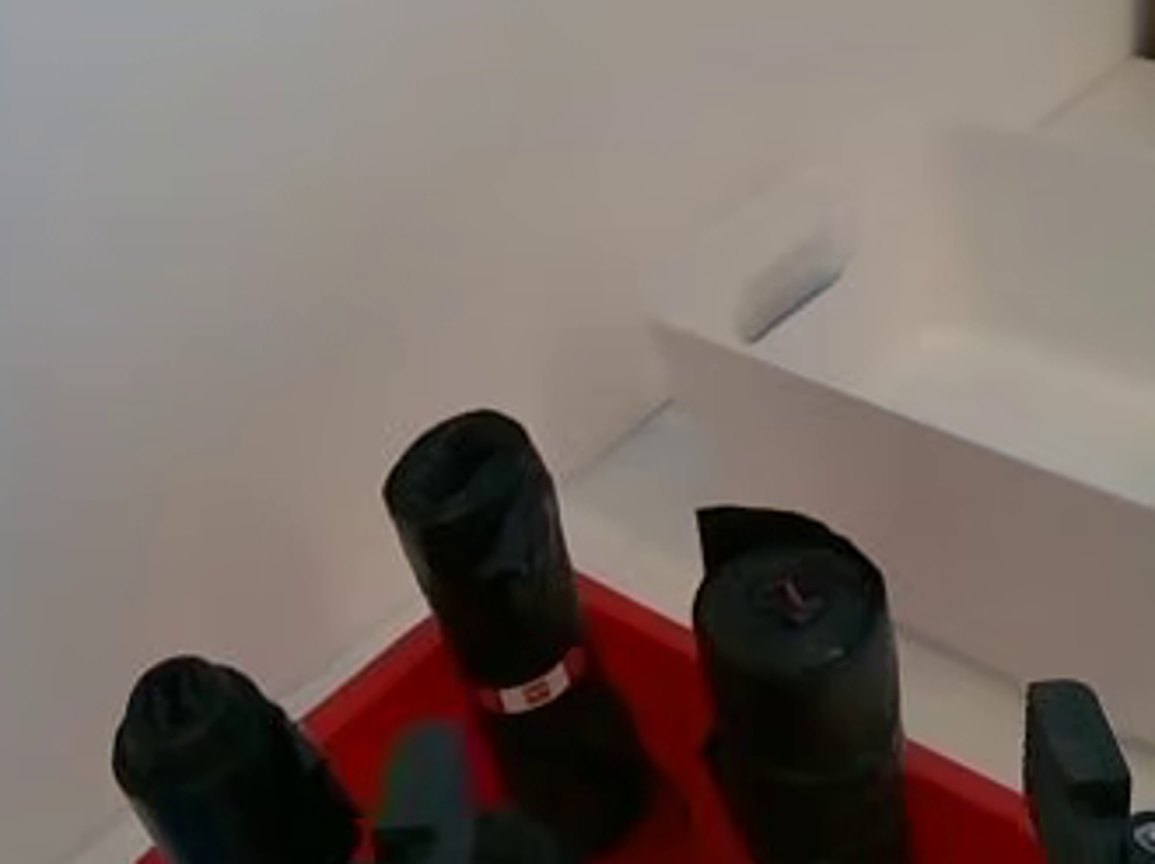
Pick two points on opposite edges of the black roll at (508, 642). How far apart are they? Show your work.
Physical size ≈ 3.7 cm
Opposite edges: (459, 663), (578, 613)
Size in pixels = √((578 - 459)² + (663 - 613)²) = 129 px
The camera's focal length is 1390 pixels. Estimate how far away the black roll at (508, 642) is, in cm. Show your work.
Distance = focal length × physical size / size in pixels = 1390 × 3.7 / 129 = 39.9 cm
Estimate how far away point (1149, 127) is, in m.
0.837
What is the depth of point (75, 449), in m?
0.459
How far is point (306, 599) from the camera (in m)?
0.547
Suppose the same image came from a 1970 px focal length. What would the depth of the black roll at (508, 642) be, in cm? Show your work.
Distance = focal length × physical size / size in pixels = 1970 × 3.7 / 129 = 56.5 cm
